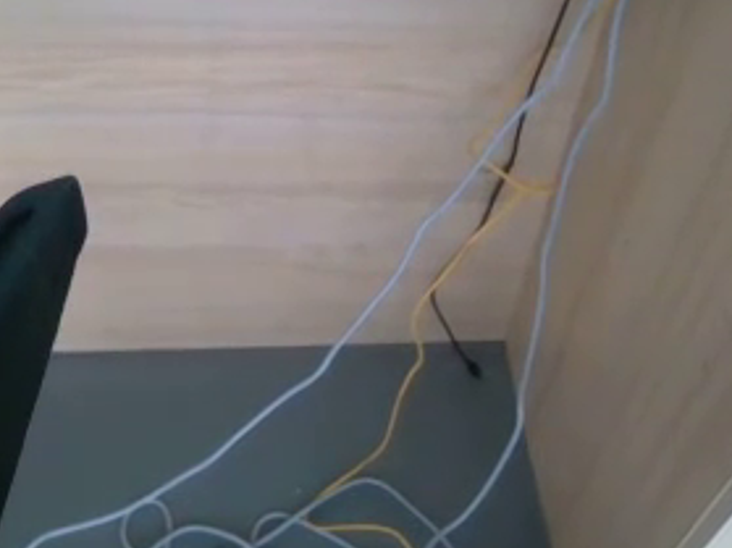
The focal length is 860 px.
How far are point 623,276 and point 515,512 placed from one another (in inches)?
15.64

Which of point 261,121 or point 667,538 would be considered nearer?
point 667,538

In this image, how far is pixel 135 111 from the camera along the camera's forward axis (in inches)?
37.34

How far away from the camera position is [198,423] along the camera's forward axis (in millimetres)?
1179

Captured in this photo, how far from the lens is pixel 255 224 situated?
3.570ft

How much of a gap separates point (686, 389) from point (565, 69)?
36.3 cm

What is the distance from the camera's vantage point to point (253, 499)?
1.123 m

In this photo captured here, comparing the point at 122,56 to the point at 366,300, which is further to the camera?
the point at 366,300

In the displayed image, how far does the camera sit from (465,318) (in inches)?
49.23

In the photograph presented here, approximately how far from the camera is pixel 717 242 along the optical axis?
28.02 inches

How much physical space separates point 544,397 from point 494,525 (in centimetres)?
17.3

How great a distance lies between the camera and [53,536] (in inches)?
42.46

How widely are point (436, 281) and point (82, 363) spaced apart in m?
0.496

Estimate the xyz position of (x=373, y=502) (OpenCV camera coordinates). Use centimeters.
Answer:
(1.1, 28.8, 113.3)

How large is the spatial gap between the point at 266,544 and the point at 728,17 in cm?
77.7

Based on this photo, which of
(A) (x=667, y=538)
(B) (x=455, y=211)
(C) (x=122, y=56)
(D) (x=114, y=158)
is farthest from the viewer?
(B) (x=455, y=211)

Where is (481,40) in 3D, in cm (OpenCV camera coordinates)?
(12.1, -24.1, 91.5)

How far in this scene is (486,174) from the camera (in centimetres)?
104.9

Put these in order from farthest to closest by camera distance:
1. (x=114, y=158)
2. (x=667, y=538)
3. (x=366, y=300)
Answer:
(x=366, y=300) > (x=114, y=158) > (x=667, y=538)

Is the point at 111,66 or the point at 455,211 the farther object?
the point at 455,211

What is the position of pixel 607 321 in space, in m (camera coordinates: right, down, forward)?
(0.252, 0.050, 0.930)

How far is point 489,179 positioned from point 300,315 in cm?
33.5

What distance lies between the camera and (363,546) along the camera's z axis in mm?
1099
